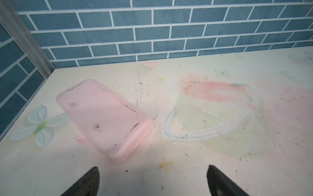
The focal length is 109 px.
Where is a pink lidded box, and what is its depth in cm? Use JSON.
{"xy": [103, 118], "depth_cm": 19.7}
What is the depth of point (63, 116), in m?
0.240
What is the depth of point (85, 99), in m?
0.229
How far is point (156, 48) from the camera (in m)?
0.407
